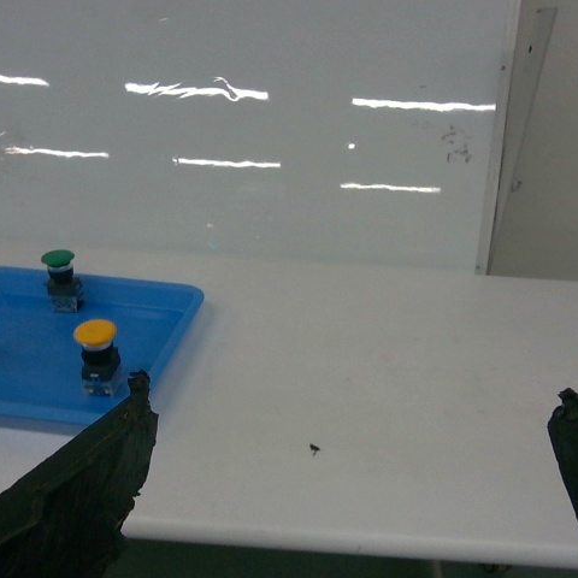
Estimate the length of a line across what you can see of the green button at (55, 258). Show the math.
Actual size ≈ 3.7 cm
Edge pixels: (41, 258), (72, 258)
Size in pixels = 72 - 41 = 31 px
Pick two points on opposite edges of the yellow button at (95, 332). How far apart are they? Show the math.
Actual size ≈ 3.9 cm
Edge pixels: (74, 332), (116, 332)
Size in pixels = 116 - 74 = 42 px
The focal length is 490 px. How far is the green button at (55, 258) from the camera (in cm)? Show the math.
Distance = focal length · actual size / size in pixels = 490 · 3.7 / 31 = 58.5 cm
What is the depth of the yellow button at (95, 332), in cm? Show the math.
Distance = focal length · actual size / size in pixels = 490 · 3.9 / 42 = 45.5 cm
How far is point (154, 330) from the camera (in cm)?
60.3
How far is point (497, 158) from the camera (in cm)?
77.3
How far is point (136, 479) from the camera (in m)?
0.093
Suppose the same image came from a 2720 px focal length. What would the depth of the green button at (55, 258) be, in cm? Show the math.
Distance = focal length · actual size / size in pixels = 2720 · 3.7 / 31 = 324.6 cm
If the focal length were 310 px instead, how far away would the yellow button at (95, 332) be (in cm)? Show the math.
Distance = focal length · actual size / size in pixels = 310 · 3.9 / 42 = 28.8 cm
